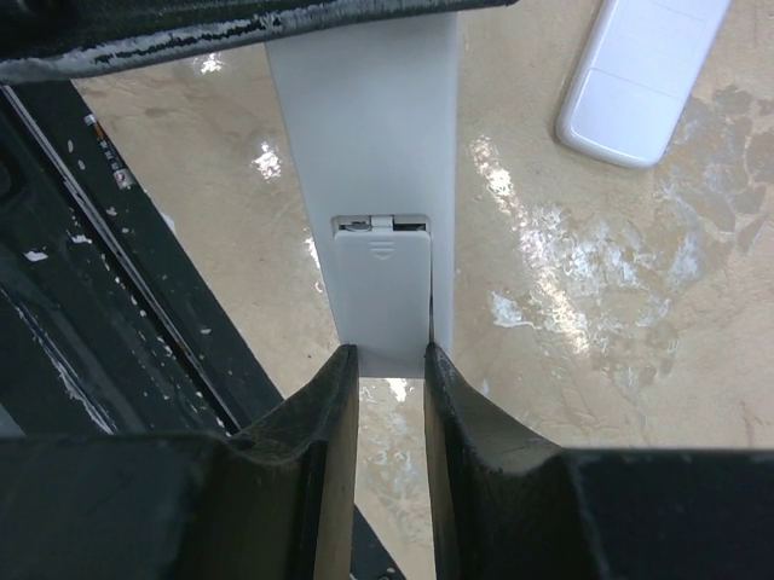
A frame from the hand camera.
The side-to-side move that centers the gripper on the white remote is 11.7 centimetres to the right.
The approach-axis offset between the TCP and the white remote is 14.6 centimetres.
